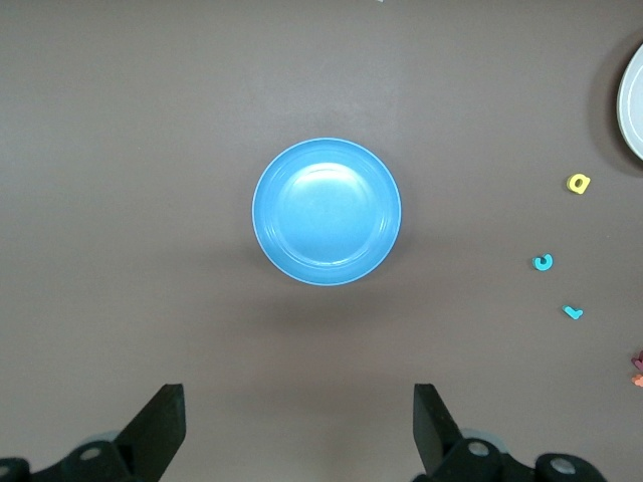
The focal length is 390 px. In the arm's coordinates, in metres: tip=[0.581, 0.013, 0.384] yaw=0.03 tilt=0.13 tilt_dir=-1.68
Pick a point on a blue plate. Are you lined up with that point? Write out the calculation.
Blue plate: at (327, 210)
Spot straight below the gripper: (321, 230)
Offset right in the image ≈ 0.008 m
Offset up in the image ≈ 0.028 m
Image right, in the arm's axes = (cos(yaw), sin(yaw)) = (cos(0.03), sin(0.03)) = (1.000, 0.030)
Image up, in the arm's axes = (-sin(yaw), cos(yaw)) = (-0.030, 1.000)
Move = offset right * image right + offset up * image up = 0.008 * (1.000, 0.030) + 0.028 * (-0.030, 1.000) = (0.007, 0.028) m
New position = tip + move = (0.581, 0.013) + (0.007, 0.028) = (0.588, 0.041) m
Length of the move = sqrt(0.007^2 + 0.028^2) = 0.029 m
Lined up (within 0.02 m)? 0.029 >= 0.02, so no
